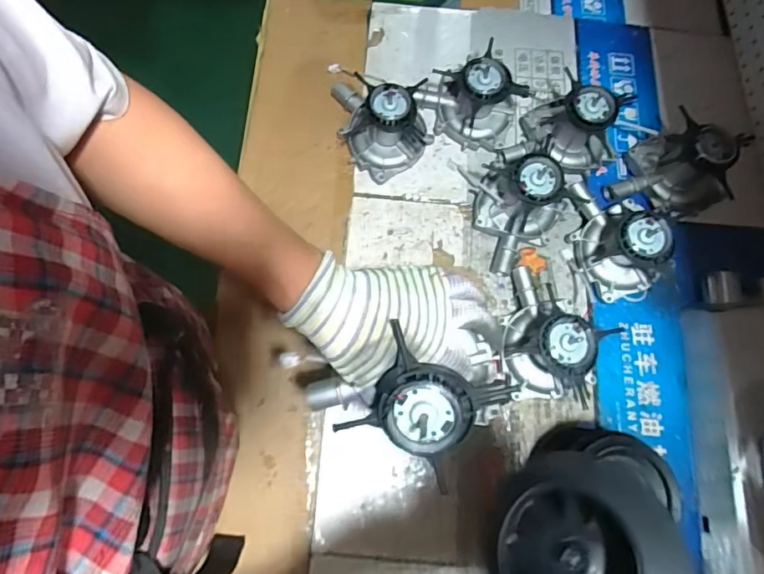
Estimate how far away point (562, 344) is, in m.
0.527
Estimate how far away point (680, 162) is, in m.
0.598
